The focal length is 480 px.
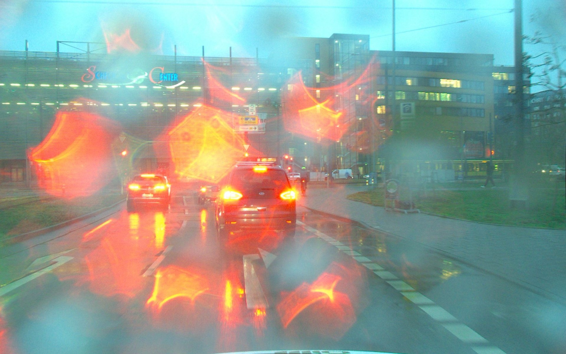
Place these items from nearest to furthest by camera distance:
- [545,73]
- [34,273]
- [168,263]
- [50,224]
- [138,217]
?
[34,273] → [168,263] → [50,224] → [545,73] → [138,217]

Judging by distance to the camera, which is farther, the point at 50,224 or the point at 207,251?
the point at 50,224

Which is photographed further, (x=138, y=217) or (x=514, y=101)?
(x=138, y=217)

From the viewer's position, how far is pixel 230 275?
10.4 m

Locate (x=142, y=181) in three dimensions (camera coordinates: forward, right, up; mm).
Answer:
(22178, -6778, -341)

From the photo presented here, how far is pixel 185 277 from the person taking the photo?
7.13 m

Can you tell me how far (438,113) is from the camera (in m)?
16.7

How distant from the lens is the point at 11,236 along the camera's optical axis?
1090 cm

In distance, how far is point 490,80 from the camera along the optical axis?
1612cm

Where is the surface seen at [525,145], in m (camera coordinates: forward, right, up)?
(16.99, 8.49, 0.99)

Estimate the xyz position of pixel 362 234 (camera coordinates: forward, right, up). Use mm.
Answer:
(17088, 2693, -2045)

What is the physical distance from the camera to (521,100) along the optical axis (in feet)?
56.1

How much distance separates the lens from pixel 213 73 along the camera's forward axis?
39.3 metres

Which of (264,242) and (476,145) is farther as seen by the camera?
(476,145)

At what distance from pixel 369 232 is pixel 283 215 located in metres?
7.31

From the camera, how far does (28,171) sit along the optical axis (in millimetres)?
71501

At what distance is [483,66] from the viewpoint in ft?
53.1

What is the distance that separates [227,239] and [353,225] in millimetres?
7782

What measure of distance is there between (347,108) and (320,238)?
761 centimetres

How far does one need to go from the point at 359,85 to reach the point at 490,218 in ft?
20.3

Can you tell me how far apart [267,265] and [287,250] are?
1.79 ft

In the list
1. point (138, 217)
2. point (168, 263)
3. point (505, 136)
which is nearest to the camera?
point (168, 263)

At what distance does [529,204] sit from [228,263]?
1378 centimetres
